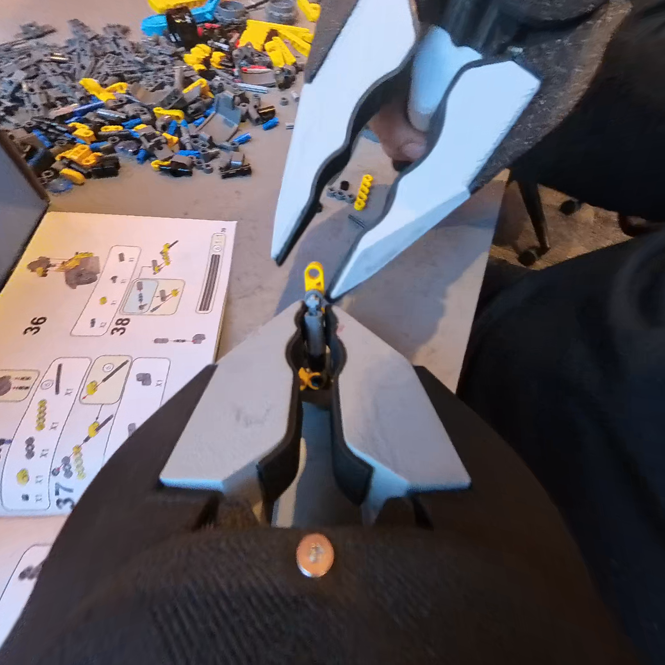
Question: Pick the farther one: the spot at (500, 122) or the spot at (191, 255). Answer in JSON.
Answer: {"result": "spot at (191, 255)"}

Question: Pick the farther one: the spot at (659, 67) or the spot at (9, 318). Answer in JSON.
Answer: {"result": "spot at (659, 67)"}

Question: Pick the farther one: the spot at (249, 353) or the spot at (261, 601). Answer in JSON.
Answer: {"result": "spot at (249, 353)"}

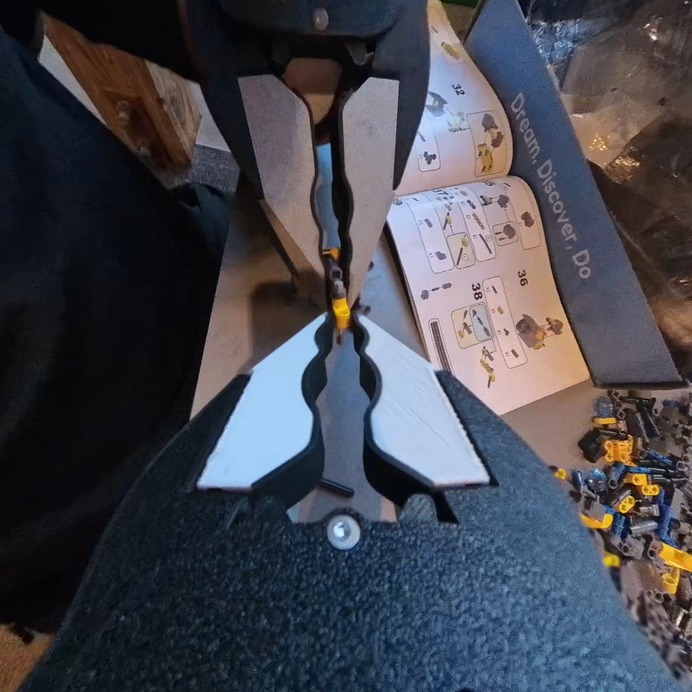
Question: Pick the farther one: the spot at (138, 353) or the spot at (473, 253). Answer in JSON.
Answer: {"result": "spot at (473, 253)"}

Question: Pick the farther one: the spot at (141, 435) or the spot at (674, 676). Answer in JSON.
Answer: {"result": "spot at (674, 676)"}

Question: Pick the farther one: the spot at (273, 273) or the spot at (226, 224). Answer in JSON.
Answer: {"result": "spot at (226, 224)"}

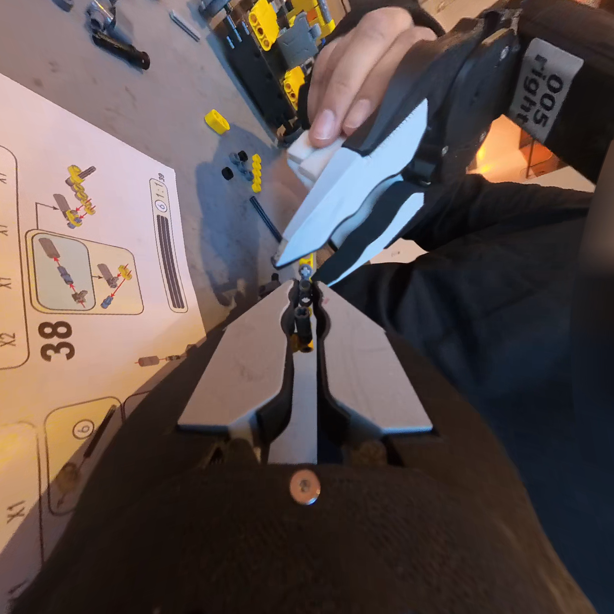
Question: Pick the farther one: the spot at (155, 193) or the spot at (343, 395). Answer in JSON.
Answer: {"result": "spot at (155, 193)"}

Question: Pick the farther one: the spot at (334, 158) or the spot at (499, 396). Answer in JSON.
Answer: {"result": "spot at (499, 396)"}

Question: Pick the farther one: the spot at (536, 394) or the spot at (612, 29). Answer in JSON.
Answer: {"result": "spot at (536, 394)"}

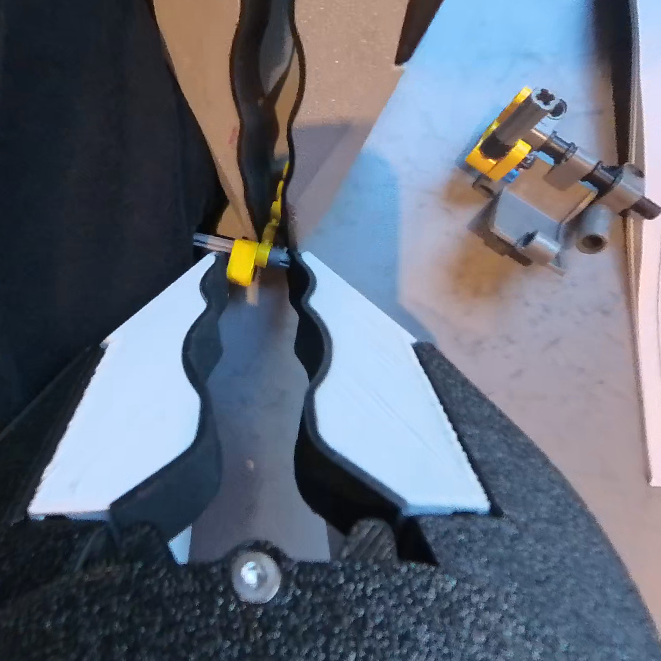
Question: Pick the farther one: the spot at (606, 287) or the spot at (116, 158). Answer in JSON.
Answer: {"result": "spot at (606, 287)"}

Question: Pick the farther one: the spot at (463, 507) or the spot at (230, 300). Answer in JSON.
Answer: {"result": "spot at (230, 300)"}

